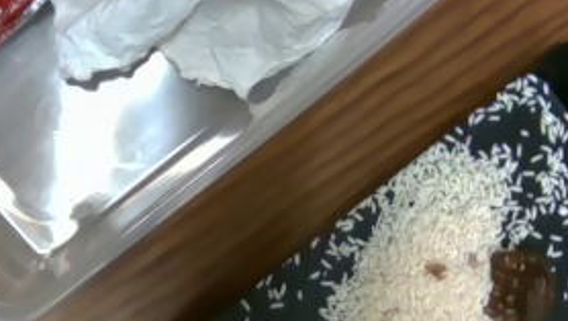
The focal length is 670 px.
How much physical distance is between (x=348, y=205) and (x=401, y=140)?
0.143 feet

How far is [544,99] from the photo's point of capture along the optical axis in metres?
0.37

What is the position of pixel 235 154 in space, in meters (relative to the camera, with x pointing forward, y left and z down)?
(0.313, 0.023, -0.003)

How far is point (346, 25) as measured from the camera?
33.3 cm

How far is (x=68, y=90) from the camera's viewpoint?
32.3cm

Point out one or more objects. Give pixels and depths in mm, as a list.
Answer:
- brown scrap (519, 283): 363 mm

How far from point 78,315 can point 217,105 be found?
5.08 inches

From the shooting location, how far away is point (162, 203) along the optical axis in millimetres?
313

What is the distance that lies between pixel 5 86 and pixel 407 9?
198 mm

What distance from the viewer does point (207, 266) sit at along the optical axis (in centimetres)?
33.9

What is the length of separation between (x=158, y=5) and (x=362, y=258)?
0.541ft

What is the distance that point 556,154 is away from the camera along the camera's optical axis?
0.38 m

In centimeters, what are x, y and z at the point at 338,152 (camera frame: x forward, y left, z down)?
(35.4, -2.7, -0.3)

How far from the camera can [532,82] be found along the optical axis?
37.2 centimetres

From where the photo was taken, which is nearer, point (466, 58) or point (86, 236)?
point (86, 236)

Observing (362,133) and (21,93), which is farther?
(362,133)

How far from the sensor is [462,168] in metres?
0.36
